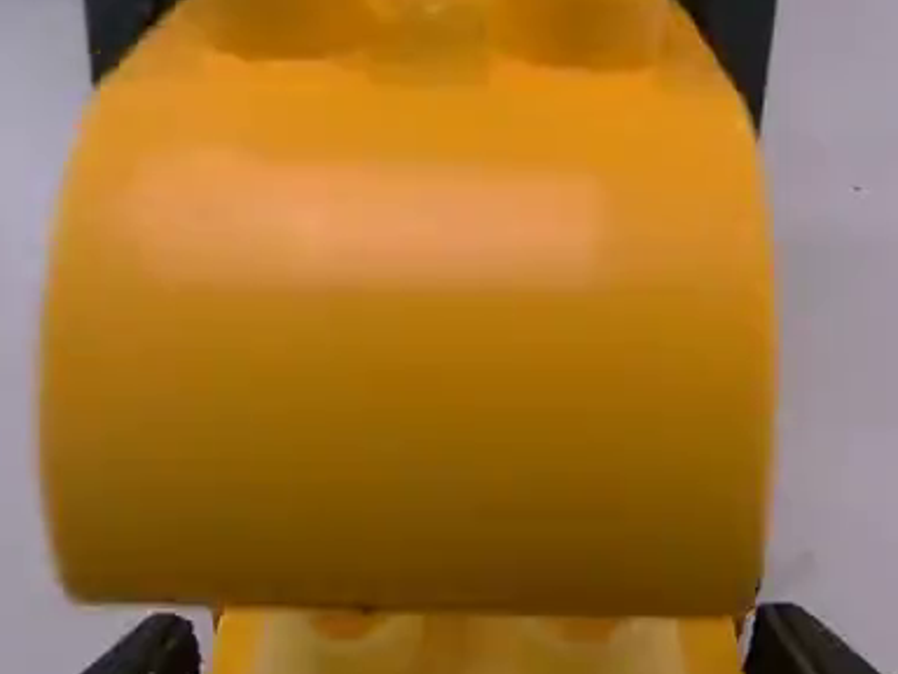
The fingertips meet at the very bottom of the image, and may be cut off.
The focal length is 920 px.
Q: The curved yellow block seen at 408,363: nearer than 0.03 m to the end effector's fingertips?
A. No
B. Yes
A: A. No
